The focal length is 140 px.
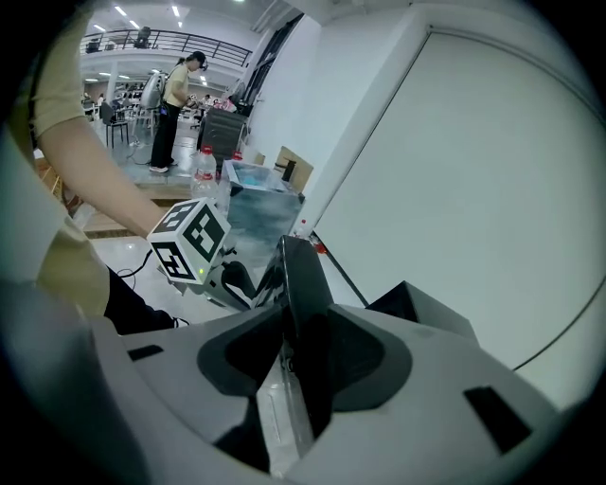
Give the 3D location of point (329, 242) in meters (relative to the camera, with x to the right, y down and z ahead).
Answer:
(0.203, 0.047, 1.181)

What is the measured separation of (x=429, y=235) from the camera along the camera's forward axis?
2.067 feet

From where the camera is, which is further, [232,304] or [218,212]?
[232,304]

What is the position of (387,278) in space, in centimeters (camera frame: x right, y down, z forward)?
(51.8, 25.8, 81.6)

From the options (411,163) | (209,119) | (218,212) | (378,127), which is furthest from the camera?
(209,119)

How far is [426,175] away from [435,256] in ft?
1.444

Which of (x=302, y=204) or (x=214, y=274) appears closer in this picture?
(x=214, y=274)

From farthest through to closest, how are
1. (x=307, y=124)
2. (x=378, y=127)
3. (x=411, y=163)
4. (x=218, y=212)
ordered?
(x=307, y=124) → (x=378, y=127) → (x=411, y=163) → (x=218, y=212)

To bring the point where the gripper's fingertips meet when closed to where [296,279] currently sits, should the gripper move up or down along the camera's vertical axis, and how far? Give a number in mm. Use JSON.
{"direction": "up", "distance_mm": 20}

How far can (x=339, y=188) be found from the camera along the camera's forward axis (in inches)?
42.63

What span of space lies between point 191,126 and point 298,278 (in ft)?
17.470

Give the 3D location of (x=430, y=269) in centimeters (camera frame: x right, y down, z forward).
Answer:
(67.7, 17.5, 62.4)

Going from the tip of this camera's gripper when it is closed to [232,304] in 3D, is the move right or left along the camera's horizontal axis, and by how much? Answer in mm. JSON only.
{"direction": "left", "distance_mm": 108}

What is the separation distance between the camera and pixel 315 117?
0.946 meters

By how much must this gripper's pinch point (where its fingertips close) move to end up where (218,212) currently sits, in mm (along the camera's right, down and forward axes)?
(-109, -86, 65)

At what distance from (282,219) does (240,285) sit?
2.801ft

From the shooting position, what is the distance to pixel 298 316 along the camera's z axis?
9.5 centimetres

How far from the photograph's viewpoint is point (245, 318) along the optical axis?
0.074 meters

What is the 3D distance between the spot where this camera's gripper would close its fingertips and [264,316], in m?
0.032

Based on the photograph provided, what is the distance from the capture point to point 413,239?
698mm

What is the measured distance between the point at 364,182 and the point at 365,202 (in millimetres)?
142

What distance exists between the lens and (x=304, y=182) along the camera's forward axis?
105.5 centimetres

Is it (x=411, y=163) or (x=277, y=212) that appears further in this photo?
(x=277, y=212)

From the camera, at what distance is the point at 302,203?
3.465 feet

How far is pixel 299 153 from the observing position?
1.109 metres

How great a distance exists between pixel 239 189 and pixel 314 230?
0.763 metres

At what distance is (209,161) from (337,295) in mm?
1830
